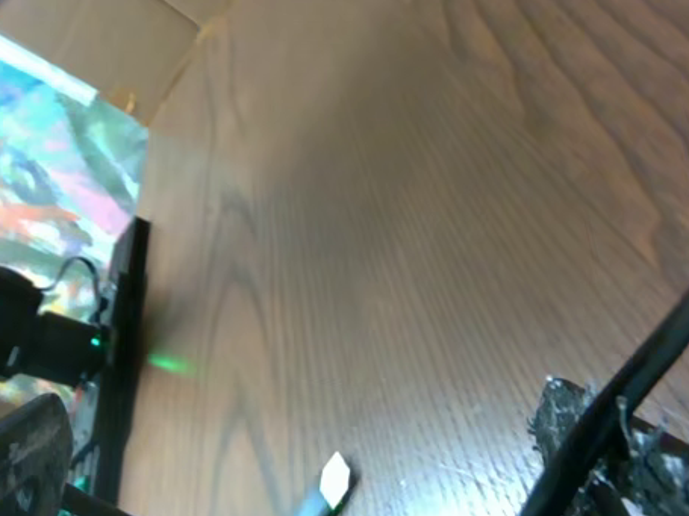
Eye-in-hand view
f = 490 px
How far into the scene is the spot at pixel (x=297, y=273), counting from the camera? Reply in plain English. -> The camera is separated from the spot at pixel (x=297, y=273) by 12.1 in.
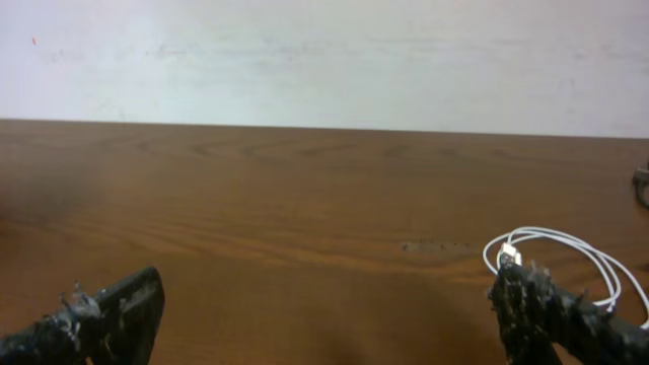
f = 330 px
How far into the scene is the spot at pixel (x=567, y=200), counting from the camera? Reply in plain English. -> The camera is separated from the spot at pixel (x=567, y=200) by 16.0 in.
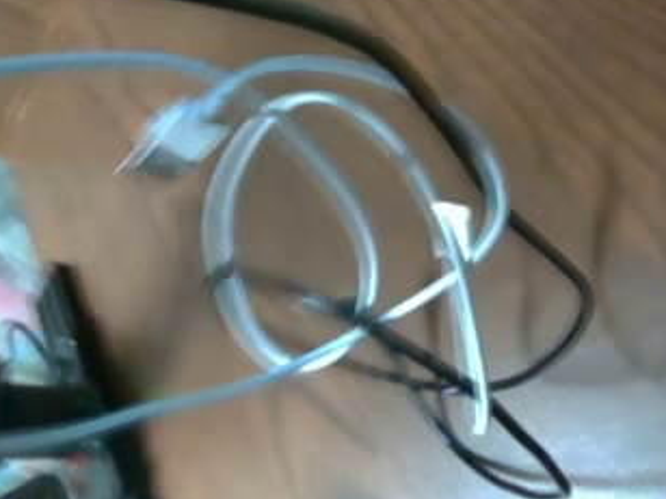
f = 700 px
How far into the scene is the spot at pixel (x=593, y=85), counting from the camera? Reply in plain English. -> The camera is separated from the spot at pixel (x=593, y=85) by 13.4 in.
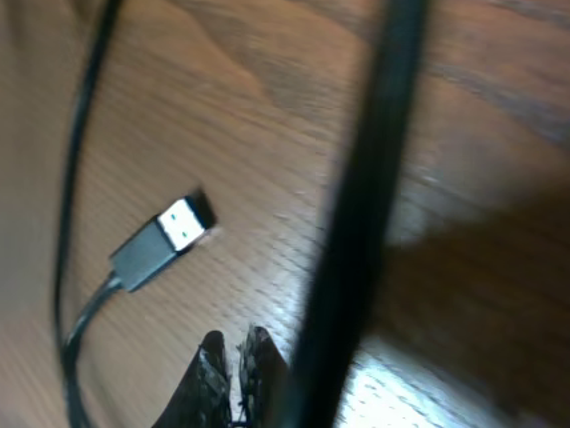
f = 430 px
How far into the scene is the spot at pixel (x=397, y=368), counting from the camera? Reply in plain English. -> The camera is separated from the spot at pixel (x=397, y=368) by 4.0 in.
